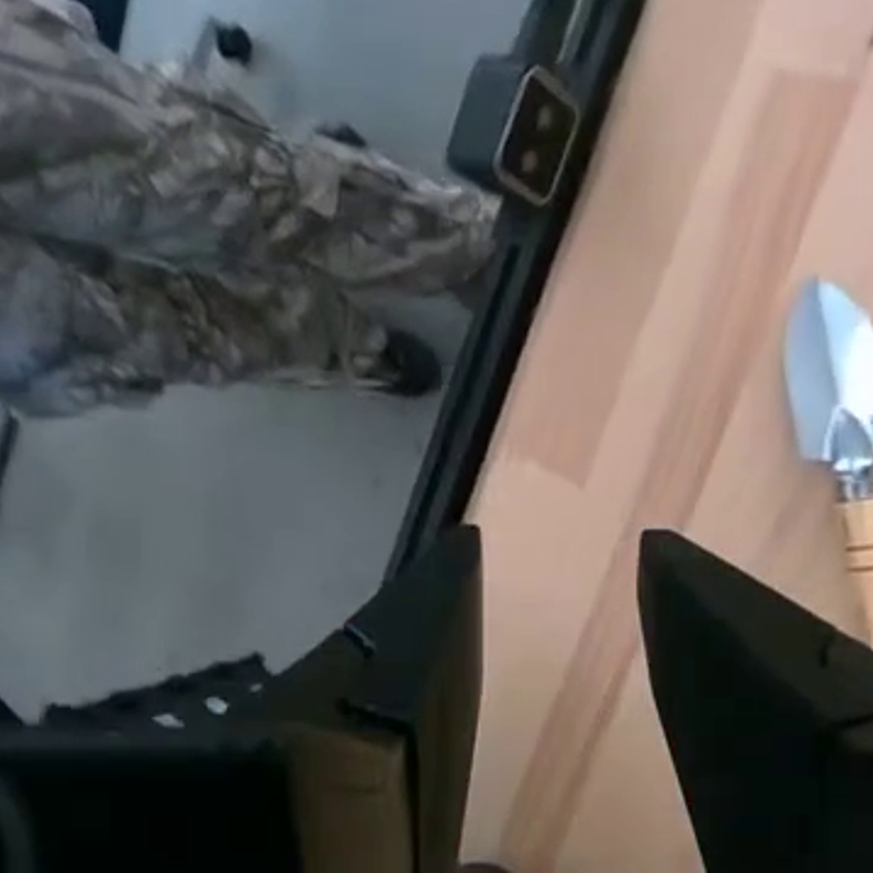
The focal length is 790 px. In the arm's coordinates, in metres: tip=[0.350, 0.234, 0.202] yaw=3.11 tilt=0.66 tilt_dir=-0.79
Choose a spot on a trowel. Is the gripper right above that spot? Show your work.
Trowel: pixel (844, 459)
Spot straight below the gripper: (804, 519)
Gap right in the image ≈ 0.014 m
Gap up in the image ≈ 0.022 m
Image right, in the arm's axes = (cos(yaw), sin(yaw)) = (cos(3.11), sin(3.11)) = (-1.000, 0.032)
Image up, in the arm's axes = (-sin(yaw), cos(yaw)) = (-0.032, -1.000)
Move = gap right × image right + gap up × image up = 0.014 × (-1.000, 0.032) + 0.022 × (-0.032, -1.000) = (-0.015, -0.022) m
New position = tip + move = (0.350, 0.234) + (-0.015, -0.022) = (0.335, 0.212) m
Length of the move = √((-0.015)² + (-0.022)²) = 0.027 m
Lined up (within 0.02 m)? 0.027 ≥ 0.02, so no
